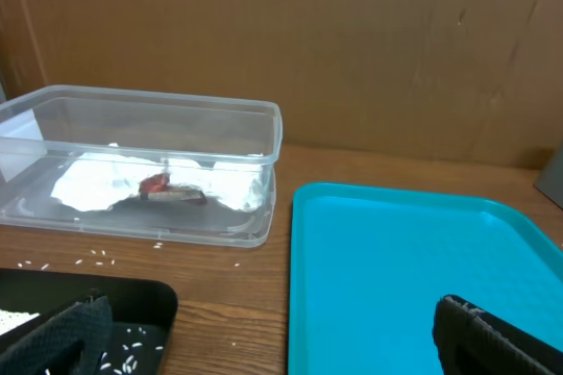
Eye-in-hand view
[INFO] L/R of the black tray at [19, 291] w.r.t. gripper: Left.
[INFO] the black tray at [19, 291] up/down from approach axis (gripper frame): Down 4 inches.
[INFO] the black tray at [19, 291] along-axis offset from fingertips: 5 inches.
